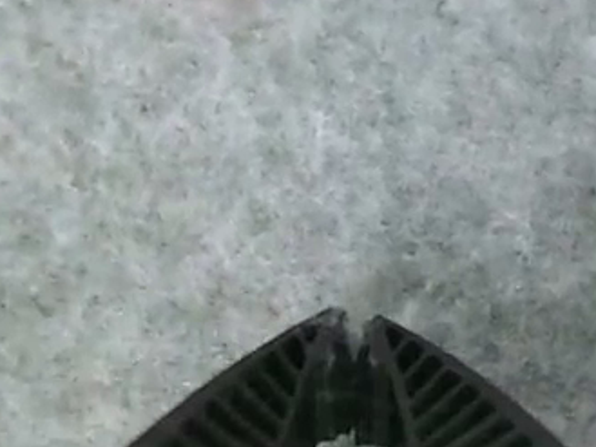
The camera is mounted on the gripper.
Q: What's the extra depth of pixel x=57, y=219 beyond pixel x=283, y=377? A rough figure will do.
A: 2 cm.
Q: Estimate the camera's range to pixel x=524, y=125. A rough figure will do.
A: 14 cm.
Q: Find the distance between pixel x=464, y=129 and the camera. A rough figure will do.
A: 14 cm.
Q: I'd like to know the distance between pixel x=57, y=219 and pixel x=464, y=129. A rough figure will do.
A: 7 cm.
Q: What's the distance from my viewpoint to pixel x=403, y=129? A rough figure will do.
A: 14 cm.
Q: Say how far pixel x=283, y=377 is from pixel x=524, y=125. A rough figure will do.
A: 6 cm.
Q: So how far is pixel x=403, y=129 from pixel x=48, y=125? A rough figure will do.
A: 6 cm.
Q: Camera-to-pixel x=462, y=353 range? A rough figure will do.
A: 13 cm.
